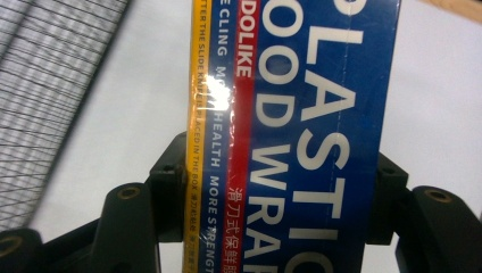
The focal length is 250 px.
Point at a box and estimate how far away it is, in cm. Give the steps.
Position in the image: (291, 57)
Opposite edges: (187, 132), (378, 138)
Size in the image = √((378 − 187)² + (138 − 132)²) = 191 px
Physical size ≈ 4.9 cm
Distance = focal length × physical size ÷ size in the image = 250 × 4.9 ÷ 191 = 6.4 cm
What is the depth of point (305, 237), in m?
0.065
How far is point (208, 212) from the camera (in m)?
0.066
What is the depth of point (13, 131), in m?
0.250
